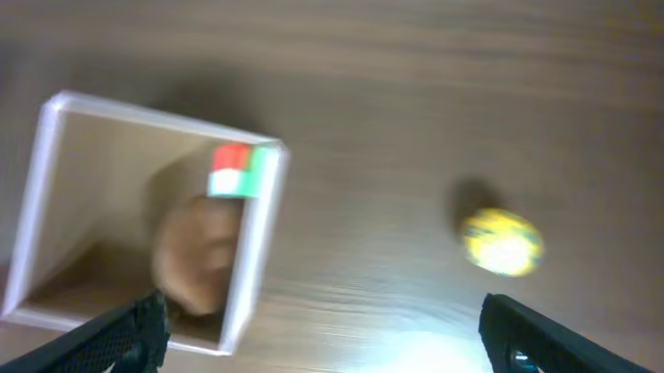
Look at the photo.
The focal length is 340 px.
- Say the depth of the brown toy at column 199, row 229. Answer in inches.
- about 12.6 inches
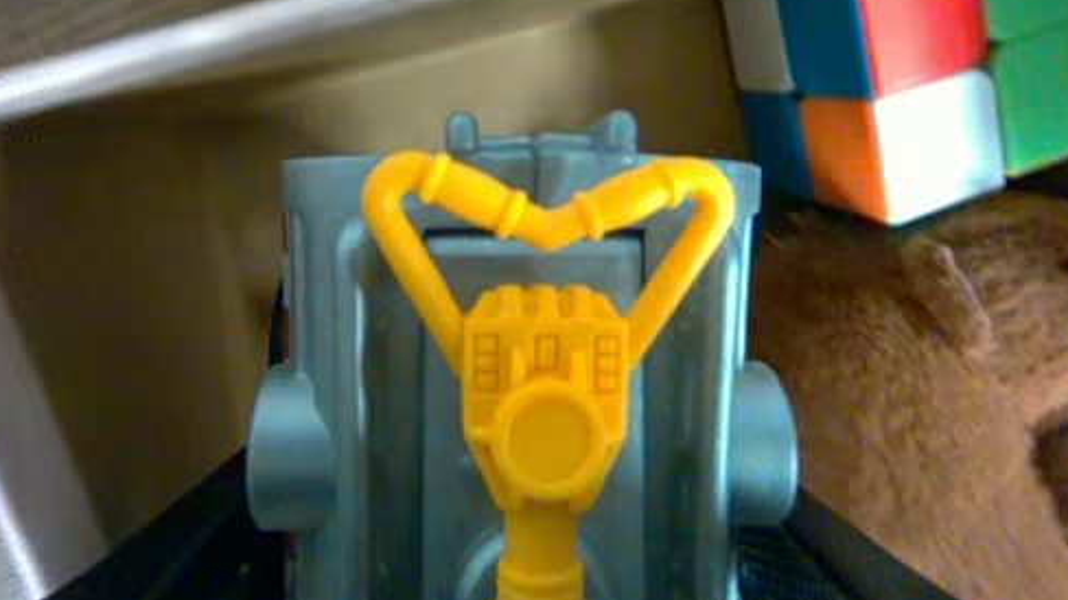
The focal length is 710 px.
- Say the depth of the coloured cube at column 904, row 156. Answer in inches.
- about 5.1 inches
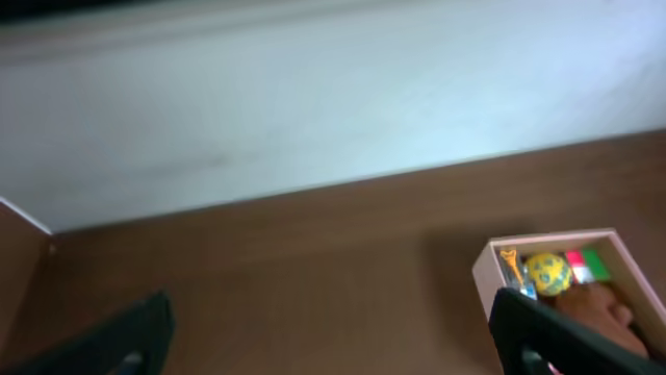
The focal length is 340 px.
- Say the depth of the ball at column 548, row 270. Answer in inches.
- about 20.0 inches
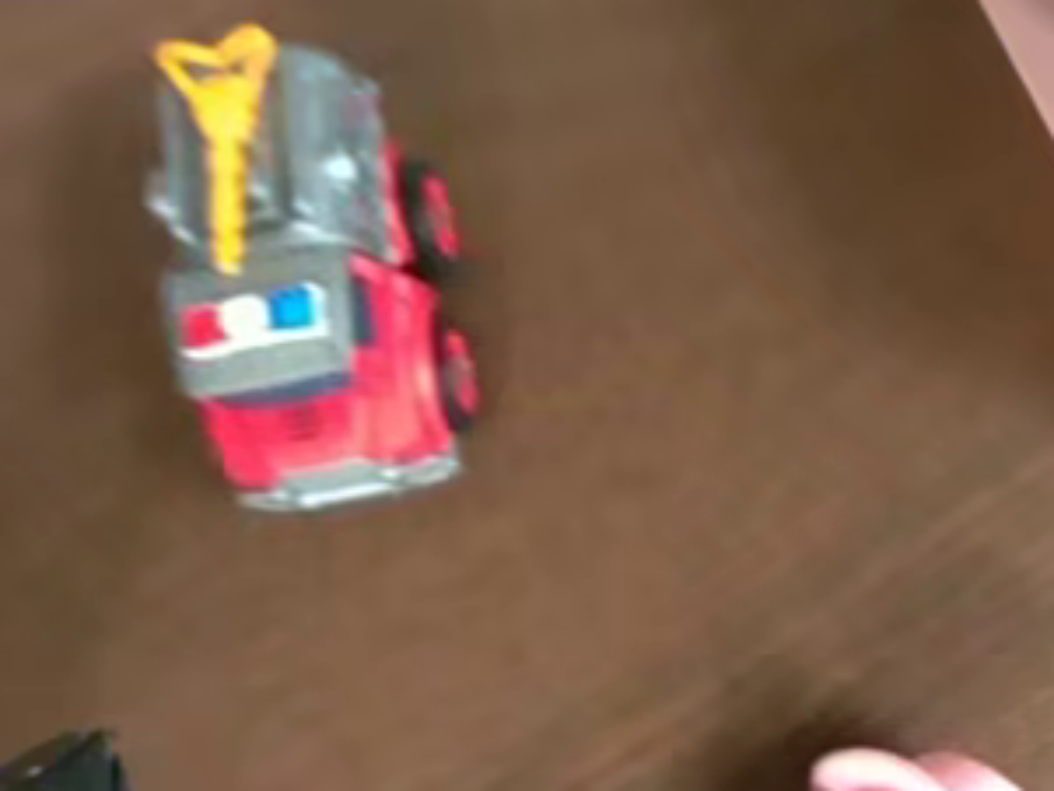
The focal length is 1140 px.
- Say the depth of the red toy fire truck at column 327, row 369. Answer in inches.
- about 9.7 inches
